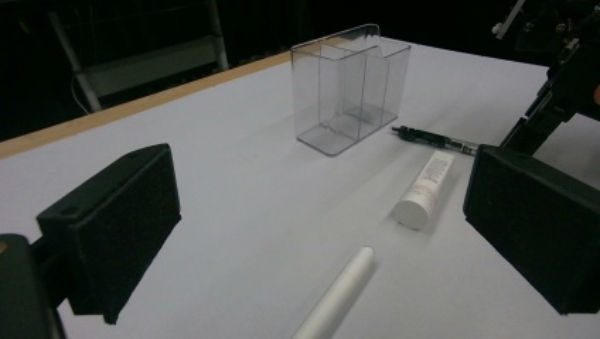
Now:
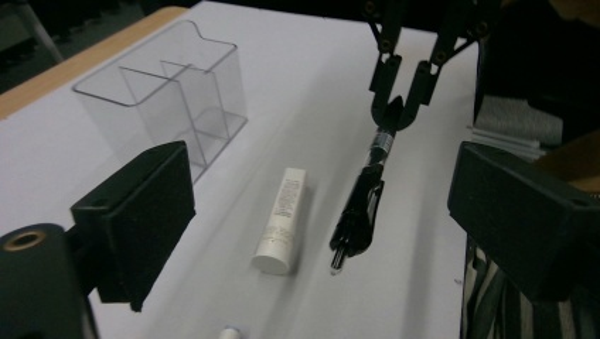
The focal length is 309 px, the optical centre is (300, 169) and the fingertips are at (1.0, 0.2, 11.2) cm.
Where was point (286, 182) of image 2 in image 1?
[434, 159]
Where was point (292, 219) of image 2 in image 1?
[437, 186]
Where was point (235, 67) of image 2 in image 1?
[405, 63]
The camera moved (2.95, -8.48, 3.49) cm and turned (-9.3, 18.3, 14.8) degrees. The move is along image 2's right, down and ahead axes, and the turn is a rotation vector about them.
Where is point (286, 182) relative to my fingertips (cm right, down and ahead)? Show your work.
Match in image 1: (434, 159)
Lens distortion: small
Corrected for the turn = (434, 159) rotated by (9.3, -18.3, -14.8) degrees = (318, 91)
Parallax in y = 91 - 182 = -91 px
Pixels from centre = 91 - 169 = -78 px
Depth = (focal length · move down - pixels from centre · move ahead) / parallax = (309 · (-8.48) - (-78) · 3.49) / (-91) = (-2620.32 - (-272.22)) / (-91) = -2348.1 / (-91) = 25.8 cm
Right of the camera = (x - centre x) · depth / focal length = (286 - 300) · 25.8 / 309 = -1.2 cm
Down from the camera = (y - centre y) · depth / focal length = (182 - 169) · 25.8 / 309 = 1.1 cm
Offset = (right, down, depth) - fingertips = (-1.2, 1.1, 25.8) - (1.0, 0.2, 11.2) = (-2.2, 0.9, 14.6) cm
Would closing now pinch that exact spot? no
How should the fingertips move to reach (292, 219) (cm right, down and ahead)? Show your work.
Match in image 1: (437, 186)
Lens distortion: small
Corrected for the turn = (437, 186) rotated by (9.3, -18.3, -14.8) degrees = (326, 116)
Parallax in y = 116 - 219 = -103 px
Pixels from centre = 116 - 169 = -53 px
Depth = (focal length · move down - pixels from centre · move ahead) / parallax = (309 · (-8.48) - (-53) · 3.49) / (-103) = (-2620.32 - (-184.97)) / (-103) = -2435.35 / (-103) = 23.6 cm
Right of the camera = (x - centre x) · depth / focal length = (292 - 300) · 23.6 / 309 = -0.6 cm
Down from the camera = (y - centre y) · depth / focal length = (219 - 169) · 23.6 / 309 = 3.8 cm
Offset = (right, down, depth) - fingertips = (-0.6, 3.8, 23.6) - (1.0, 0.2, 11.2) = (-1.6, 3.6, 12.4) cm
Would closing now pinch that exact spot? no
